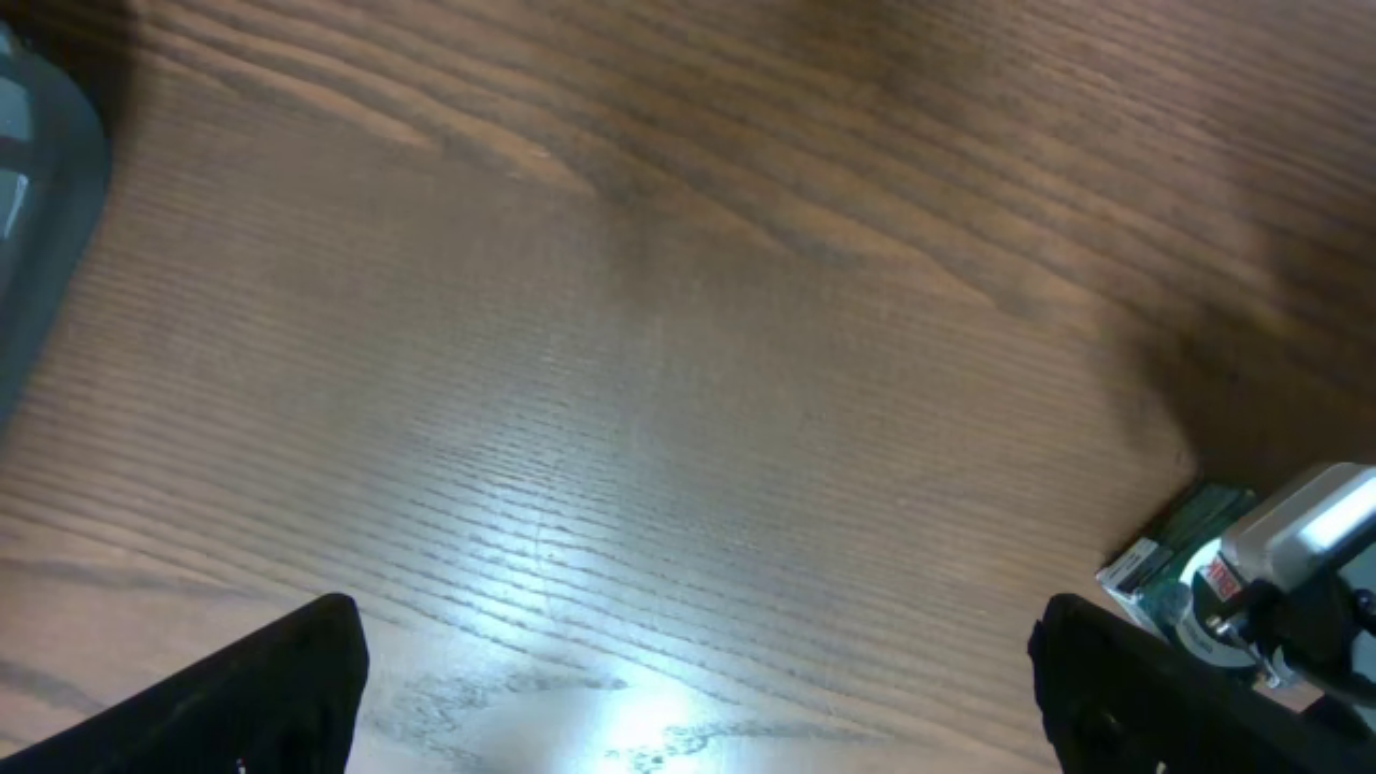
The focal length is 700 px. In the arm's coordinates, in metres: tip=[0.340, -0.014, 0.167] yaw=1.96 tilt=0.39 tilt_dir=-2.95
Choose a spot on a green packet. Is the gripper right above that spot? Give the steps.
Green packet: at (1168, 579)
Where the gripper would land: (652, 444)
Gap right in the picture ≈ 0.193 m
Gap up in the picture ≈ -0.049 m
Picture right, in the arm's axes = (cos(yaw), sin(yaw)) = (cos(1.96), sin(1.96)) = (-0.379, 0.925)
Picture up, in the arm's axes = (-sin(yaw), cos(yaw)) = (-0.925, -0.379)
Move = gap right × picture right + gap up × picture up = 0.193 × (-0.379, 0.925) + (-0.049) × (-0.925, -0.379) = (-0.028, 0.197) m
New position = tip + move = (0.340, -0.014) + (-0.028, 0.197) = (0.312, 0.183) m
Distance to move = √((-0.028)² + 0.197²) = 0.199 m
Lined up (within 0.02 m)? 0.199 ≥ 0.02, so no
